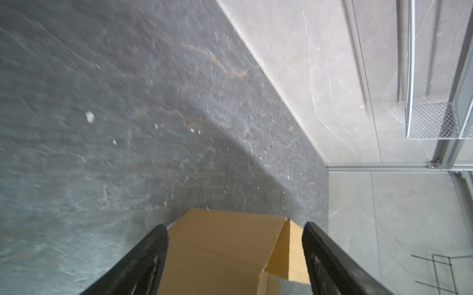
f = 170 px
Prompt: Quick one: lateral offset from the jaws to the cardboard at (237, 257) (mm)?
Response: 2 to the right

Prompt: Which way in the onboard image, up or down, gets the tool pointing at the cardboard?
Response: down

Prompt: What is the remaining forward travel for the fingers to reach the cardboard (mm)? Number only.
Response: 28

